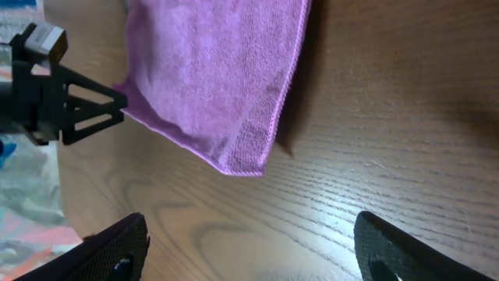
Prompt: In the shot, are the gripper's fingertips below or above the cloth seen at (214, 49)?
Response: Below

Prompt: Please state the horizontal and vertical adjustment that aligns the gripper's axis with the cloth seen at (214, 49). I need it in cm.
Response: Left 3.1 cm; up 5.0 cm

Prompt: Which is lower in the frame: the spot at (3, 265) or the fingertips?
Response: The spot at (3, 265)

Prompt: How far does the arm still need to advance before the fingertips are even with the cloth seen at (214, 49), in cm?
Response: 17.1 cm

